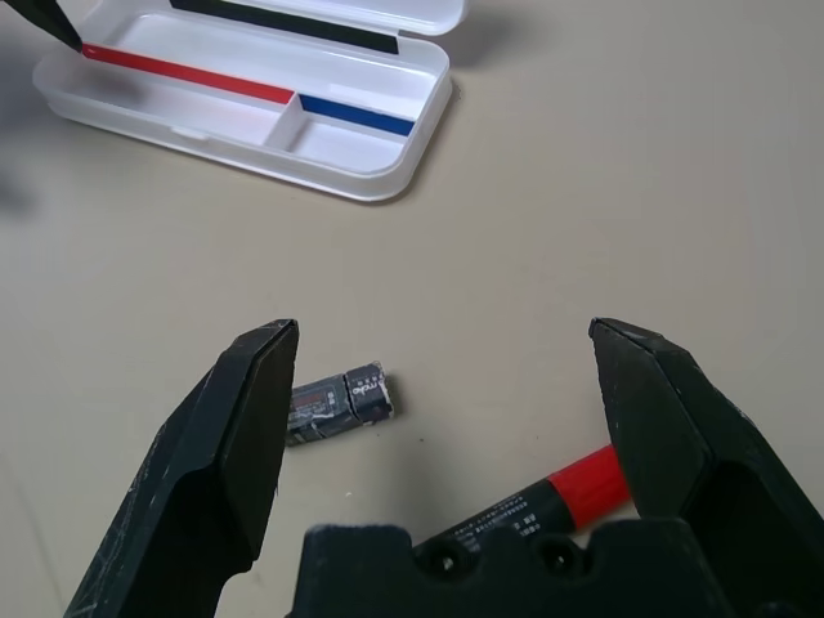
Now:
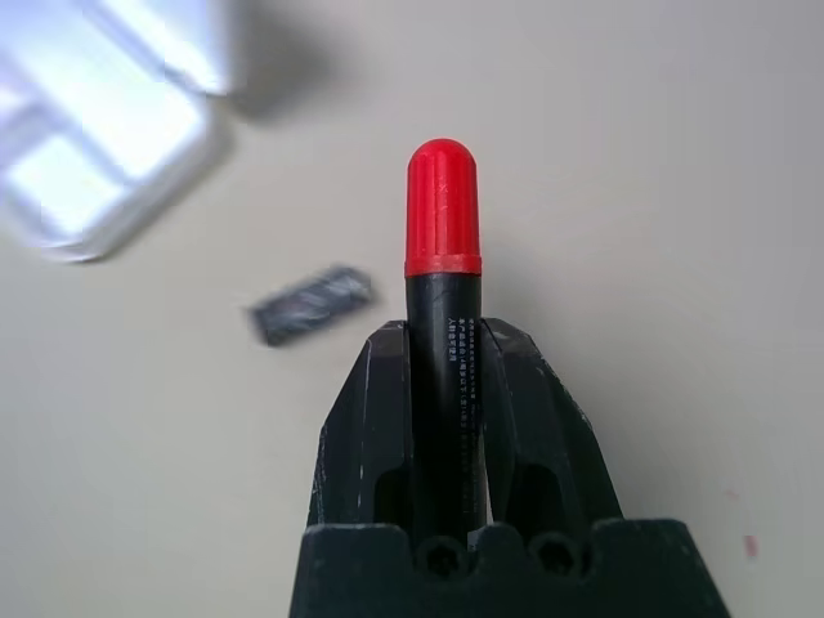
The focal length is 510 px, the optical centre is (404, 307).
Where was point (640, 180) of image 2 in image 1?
[747, 310]
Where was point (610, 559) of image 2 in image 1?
on the gripper
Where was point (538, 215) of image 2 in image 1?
hidden
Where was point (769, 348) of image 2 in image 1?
out of view
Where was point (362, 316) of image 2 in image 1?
[391, 424]
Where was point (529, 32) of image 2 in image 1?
[620, 145]
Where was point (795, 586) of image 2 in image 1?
out of view
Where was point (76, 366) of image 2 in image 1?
[78, 429]
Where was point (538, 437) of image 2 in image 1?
on the gripper
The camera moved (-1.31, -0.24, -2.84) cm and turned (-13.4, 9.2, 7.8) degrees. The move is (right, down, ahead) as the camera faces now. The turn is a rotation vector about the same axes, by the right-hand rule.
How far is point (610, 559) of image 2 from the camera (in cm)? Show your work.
In image 1: it moves with the camera, so can't triangulate
Depth: about 5.8 cm
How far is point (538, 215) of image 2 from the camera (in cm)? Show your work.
In image 1: hidden, so can't triangulate
Depth: about 21.9 cm
